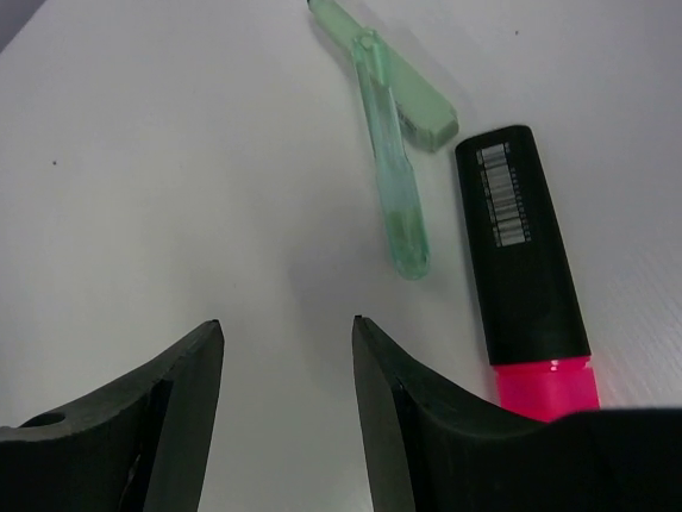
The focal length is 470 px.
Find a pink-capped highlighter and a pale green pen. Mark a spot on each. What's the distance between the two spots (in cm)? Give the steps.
Pink-capped highlighter: at (537, 347), depth ≈ 13.2 cm
Pale green pen: at (394, 175), depth ≈ 16.6 cm
Gap in the image plane ≈ 6.5 cm
Depth gap = 16.6 - 13.2 = 3.4 cm
Straight-line distance = √(gap in the image plane² + depth gap²) = √(6.5² + 3.4²) = 7.3 cm
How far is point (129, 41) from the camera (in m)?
0.247
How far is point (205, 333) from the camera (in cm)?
12.9
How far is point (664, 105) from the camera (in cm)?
13.7
